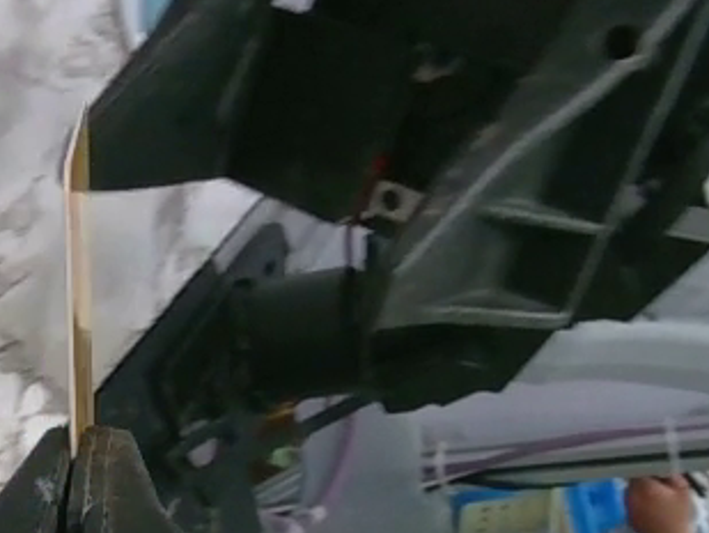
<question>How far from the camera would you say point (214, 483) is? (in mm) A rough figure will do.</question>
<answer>444 millimeters</answer>
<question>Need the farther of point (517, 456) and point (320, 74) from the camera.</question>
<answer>Point (517, 456)</answer>
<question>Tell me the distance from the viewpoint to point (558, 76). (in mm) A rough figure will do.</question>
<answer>215 millimeters</answer>
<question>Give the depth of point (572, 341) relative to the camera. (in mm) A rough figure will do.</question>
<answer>444 millimeters</answer>
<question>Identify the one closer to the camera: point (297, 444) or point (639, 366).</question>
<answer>Point (639, 366)</answer>
